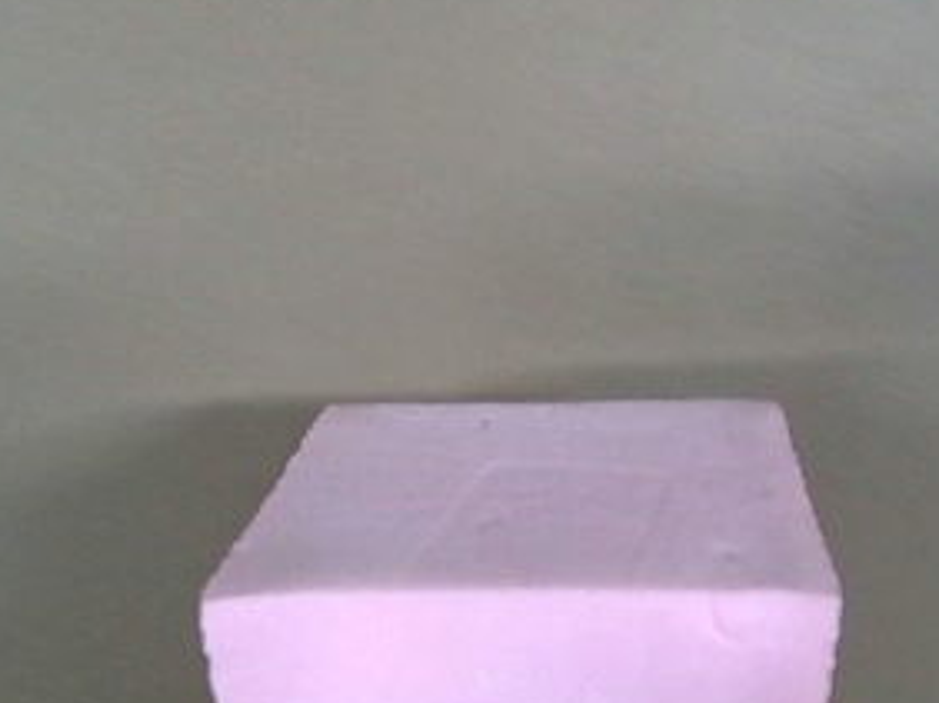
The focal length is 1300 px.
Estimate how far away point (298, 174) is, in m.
0.23
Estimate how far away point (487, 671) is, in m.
0.13
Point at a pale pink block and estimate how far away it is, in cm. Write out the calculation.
Position in the image: (491, 611)
Edges: (201, 622), (837, 602)
Size in the image = sqrt((837 - 201)^2 + (622 - 602)^2) = 636 px
Physical size: about 6.3 cm
Depth = focal length * physical size / size in the image = 1300 * 6.3 / 636 = 12.9 cm
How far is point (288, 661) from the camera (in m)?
0.13
